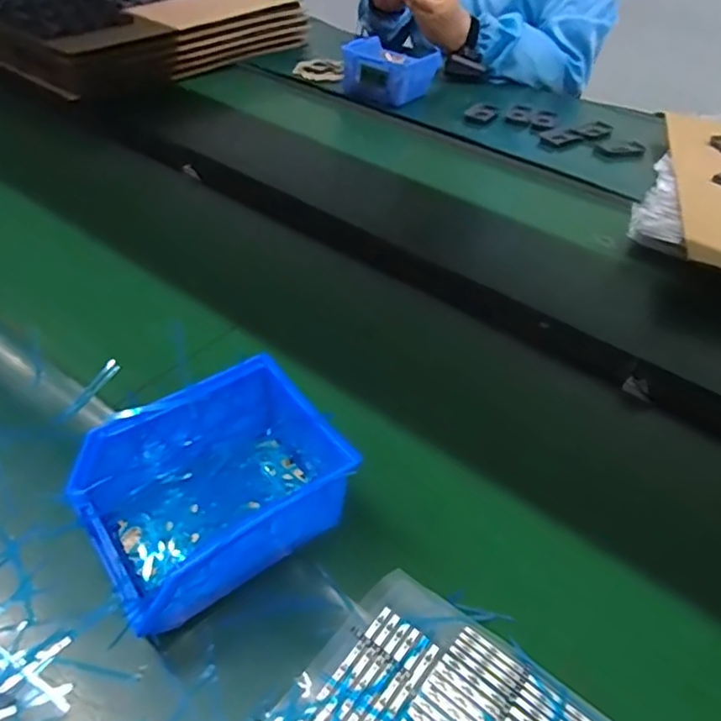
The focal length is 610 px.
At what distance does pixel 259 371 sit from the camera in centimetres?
39.1

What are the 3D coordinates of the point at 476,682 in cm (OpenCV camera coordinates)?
(6.1, 16.9, 31.8)

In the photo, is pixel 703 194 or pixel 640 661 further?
pixel 703 194

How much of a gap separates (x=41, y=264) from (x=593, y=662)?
2.452 ft

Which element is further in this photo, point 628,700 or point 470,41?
point 470,41

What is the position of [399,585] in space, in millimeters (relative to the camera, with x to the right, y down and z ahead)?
(23, 134, 361)

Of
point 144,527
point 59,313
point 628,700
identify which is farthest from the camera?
point 59,313

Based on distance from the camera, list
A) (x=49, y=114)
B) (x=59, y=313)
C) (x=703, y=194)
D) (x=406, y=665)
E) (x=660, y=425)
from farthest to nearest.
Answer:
(x=49, y=114) > (x=59, y=313) > (x=703, y=194) > (x=660, y=425) > (x=406, y=665)

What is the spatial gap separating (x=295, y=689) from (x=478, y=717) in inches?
3.73

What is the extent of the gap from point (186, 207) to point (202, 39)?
0.399 meters

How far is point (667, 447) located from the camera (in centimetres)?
50.4

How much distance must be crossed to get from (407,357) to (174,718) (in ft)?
1.585

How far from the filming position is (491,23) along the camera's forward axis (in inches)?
41.76

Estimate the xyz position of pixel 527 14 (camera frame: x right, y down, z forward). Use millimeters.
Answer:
(303, -628, 1101)

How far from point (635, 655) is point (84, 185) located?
3.050 feet

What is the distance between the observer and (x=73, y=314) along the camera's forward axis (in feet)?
2.655

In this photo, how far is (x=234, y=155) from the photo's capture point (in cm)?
94.0

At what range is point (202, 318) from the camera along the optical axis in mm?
771

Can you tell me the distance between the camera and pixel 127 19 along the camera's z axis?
38.85 inches

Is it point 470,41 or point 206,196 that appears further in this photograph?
point 470,41

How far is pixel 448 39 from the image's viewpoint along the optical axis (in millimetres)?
1053

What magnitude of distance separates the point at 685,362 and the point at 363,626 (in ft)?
1.693

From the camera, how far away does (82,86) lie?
0.903m
